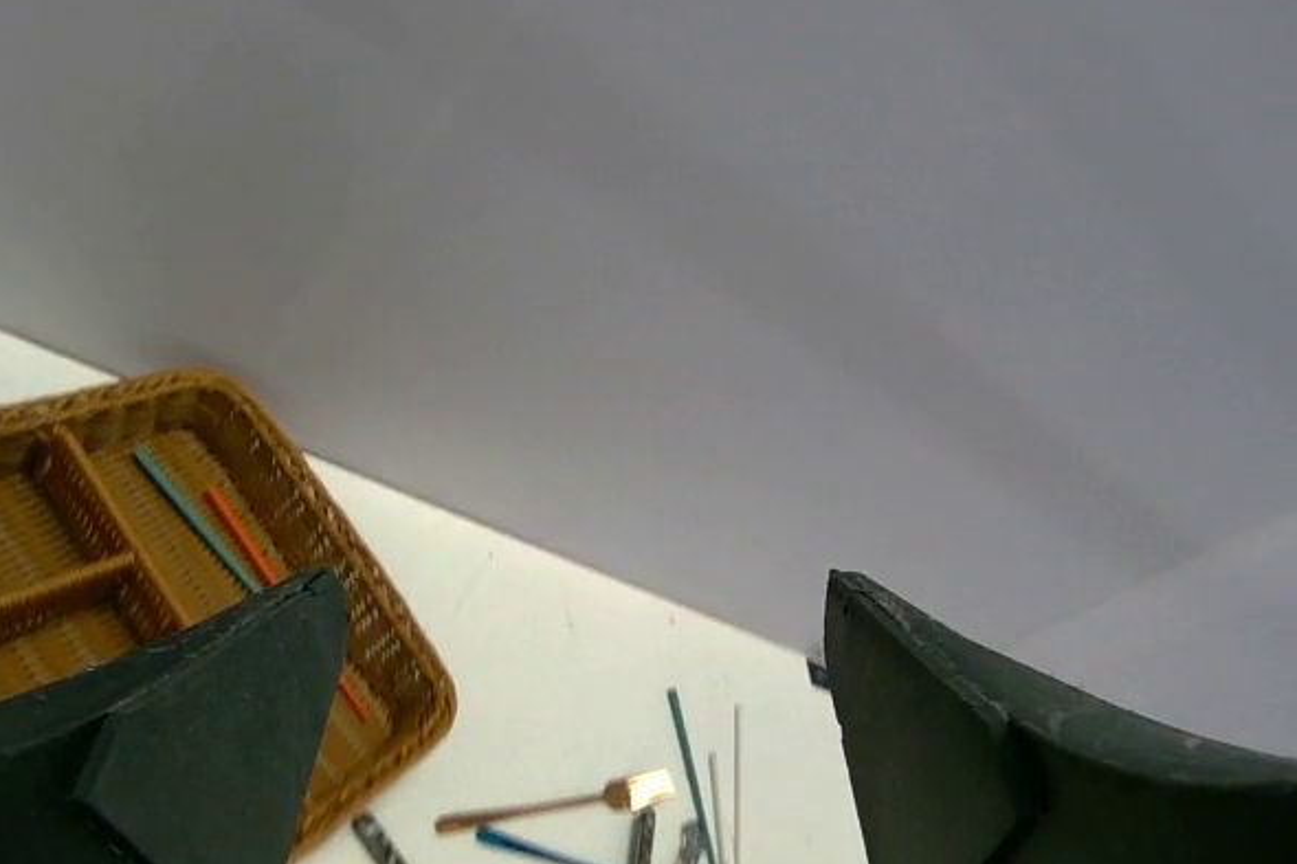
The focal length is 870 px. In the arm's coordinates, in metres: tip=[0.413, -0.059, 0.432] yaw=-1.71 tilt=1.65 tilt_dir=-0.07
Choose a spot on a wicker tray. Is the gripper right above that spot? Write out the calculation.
Wicker tray: pixel (5, 614)
Going straight down, the gripper lands: below the picture
Offset right in the picture ≈ -0.084 m
Offset up in the picture ≈ 0.160 m
Picture right, in the arm's axes = (cos(yaw), sin(yaw)) = (cos(-1.71), sin(-1.71)) = (-0.139, -0.990)
Picture up, in the arm's axes = (-sin(yaw), cos(yaw)) = (0.990, -0.139)
Move = offset right × picture right + offset up × picture up = -0.084 × (-0.139, -0.990) + 0.160 × (0.990, -0.139) = (0.170, 0.061) m
Target = tip + move = (0.413, -0.059) + (0.170, 0.061) = (0.583, 0.002) m
Length of the move = √(0.170² + 0.061²) = 0.181 m
Lined up (within 0.02 m)? 0.181 ≥ 0.02, so no
